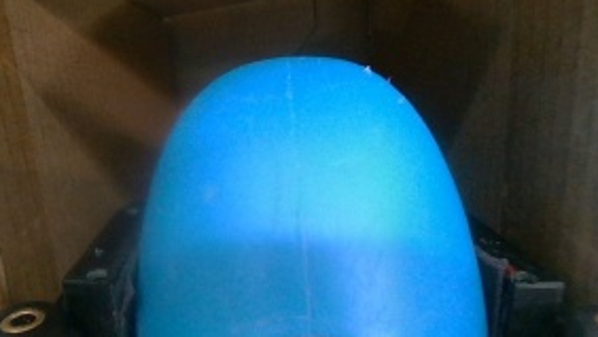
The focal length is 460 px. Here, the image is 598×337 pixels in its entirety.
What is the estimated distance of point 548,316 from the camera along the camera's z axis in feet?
0.244

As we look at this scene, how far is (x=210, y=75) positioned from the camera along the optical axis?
0.225 meters

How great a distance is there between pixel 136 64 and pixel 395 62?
9.7 cm

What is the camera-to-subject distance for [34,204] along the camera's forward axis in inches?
3.52

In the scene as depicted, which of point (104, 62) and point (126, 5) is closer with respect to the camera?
point (104, 62)

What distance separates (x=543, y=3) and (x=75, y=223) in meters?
0.100

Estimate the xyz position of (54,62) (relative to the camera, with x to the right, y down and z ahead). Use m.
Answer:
(-0.057, -0.025, 0.103)

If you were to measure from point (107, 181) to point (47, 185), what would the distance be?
1.25 inches

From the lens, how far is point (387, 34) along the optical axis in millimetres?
193

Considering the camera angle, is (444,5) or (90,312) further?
(444,5)

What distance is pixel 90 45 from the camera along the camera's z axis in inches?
4.91

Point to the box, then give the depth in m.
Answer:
(49, 160), 0.097 m

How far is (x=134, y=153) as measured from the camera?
5.98 inches

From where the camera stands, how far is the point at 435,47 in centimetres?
14.1

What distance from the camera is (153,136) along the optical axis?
0.574ft

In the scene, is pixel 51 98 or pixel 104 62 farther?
pixel 104 62

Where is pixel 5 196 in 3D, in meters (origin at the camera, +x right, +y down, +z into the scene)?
(-0.055, 0.005, 0.080)

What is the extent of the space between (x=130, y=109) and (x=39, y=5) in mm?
56
